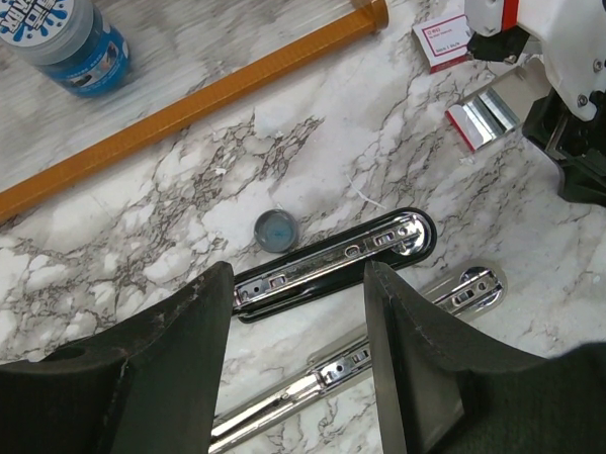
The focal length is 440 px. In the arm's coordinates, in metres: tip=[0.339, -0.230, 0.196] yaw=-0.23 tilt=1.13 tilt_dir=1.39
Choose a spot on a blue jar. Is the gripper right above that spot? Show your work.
Blue jar: pixel (48, 23)
Where the gripper would land: (332, 302)
Gap right in the image ≈ -0.182 m
Gap up in the image ≈ 0.178 m
Image right, in the arm's axes = (cos(yaw), sin(yaw)) = (cos(-0.23), sin(-0.23)) = (0.974, -0.228)
Image up, in the arm's axes = (-sin(yaw), cos(yaw)) = (0.228, 0.974)
Move = gap right * image right + gap up * image up = -0.182 * (0.974, -0.228) + 0.178 * (0.228, 0.974) = (-0.137, 0.215) m
Goal = tip + move = (0.339, -0.230) + (-0.137, 0.215) = (0.202, -0.015) m
Length of the move = sqrt((-0.137)^2 + 0.215^2) = 0.255 m
Lined up (within 0.02 m)? 0.255 >= 0.02, so no
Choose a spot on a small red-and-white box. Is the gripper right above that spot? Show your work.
Small red-and-white box: pixel (444, 33)
Where the gripper would land: (332, 302)
Gap right in the image ≈ 0.092 m
Gap up in the image ≈ 0.207 m
Image right, in the arm's axes = (cos(yaw), sin(yaw)) = (cos(-0.23), sin(-0.23)) = (0.974, -0.228)
Image up, in the arm's axes = (-sin(yaw), cos(yaw)) = (0.228, 0.974)
Move = gap right * image right + gap up * image up = 0.092 * (0.974, -0.228) + 0.207 * (0.228, 0.974) = (0.137, 0.181) m
Goal = tip + move = (0.339, -0.230) + (0.137, 0.181) = (0.476, -0.049) m
Length of the move = sqrt(0.137^2 + 0.181^2) = 0.227 m
Lined up (within 0.02 m)? 0.227 >= 0.02, so no
